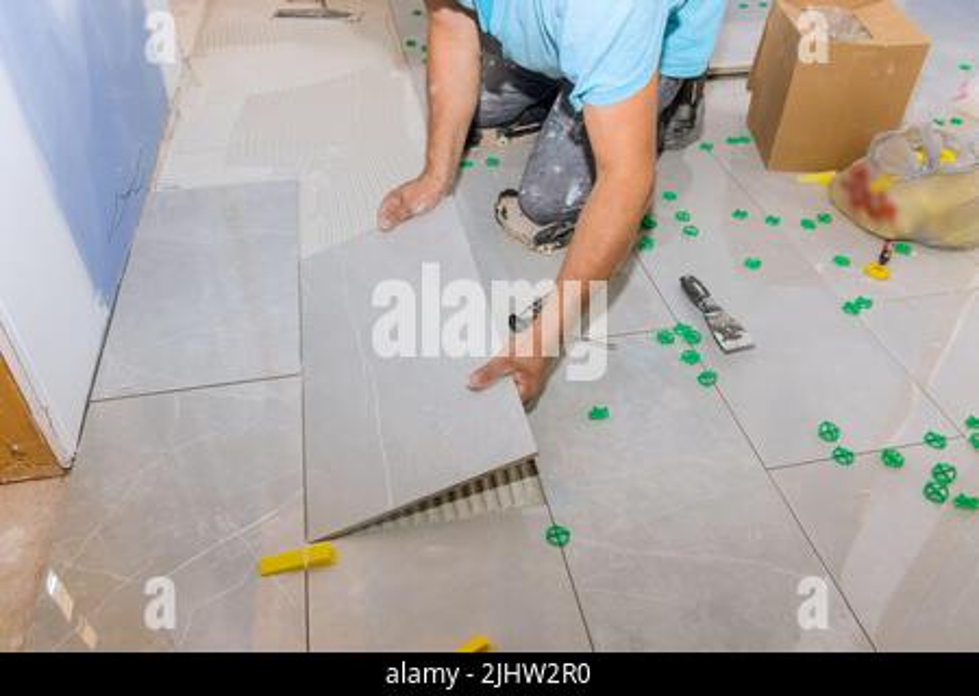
Could you work out the distance between the yellow plastic tool at 299,560 and the tile being placed at 394,375? -> I get 1.0 feet.
Point 808,501 is how far from point 370,272? -> 2.5 feet
what's the real distance point 647,296 to point 79,568 -> roughly 3.3 feet
Give me the range from the camera to point 647,296. -> It's roughly 6.4 feet from the lens.
How much distance separates the camera from the yellow plastic tool at 299,560? -> About 5.0 feet.
Say which is more distant from the camera: point 370,272 or point 79,568. -> Point 370,272 is the more distant one.
